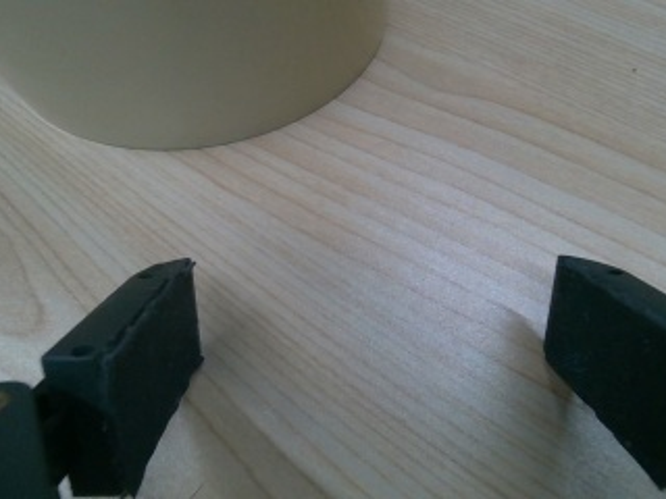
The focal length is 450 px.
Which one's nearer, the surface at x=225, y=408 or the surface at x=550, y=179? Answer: the surface at x=225, y=408
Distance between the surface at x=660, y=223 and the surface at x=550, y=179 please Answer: 1.2 in
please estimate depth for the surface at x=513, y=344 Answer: 4.0 in
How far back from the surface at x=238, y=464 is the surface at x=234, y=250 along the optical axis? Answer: 0.9 in
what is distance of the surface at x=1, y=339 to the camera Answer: 4.1 in
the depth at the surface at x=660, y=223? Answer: 4.6 in
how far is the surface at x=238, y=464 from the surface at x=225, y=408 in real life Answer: 0.5 in
